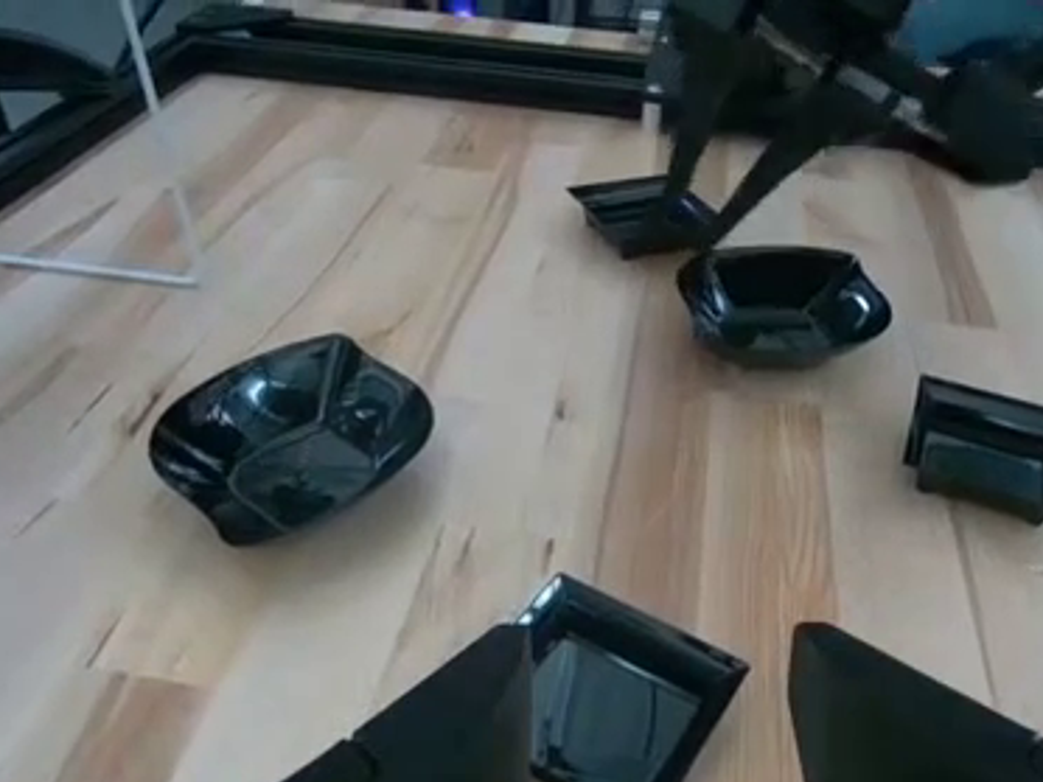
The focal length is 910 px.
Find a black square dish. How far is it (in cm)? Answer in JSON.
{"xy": [301, 430], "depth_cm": 29.9}
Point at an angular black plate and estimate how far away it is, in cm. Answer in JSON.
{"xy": [637, 685], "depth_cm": 25.2}
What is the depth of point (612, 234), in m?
0.448
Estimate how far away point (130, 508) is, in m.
0.302
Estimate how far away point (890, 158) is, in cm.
56.5
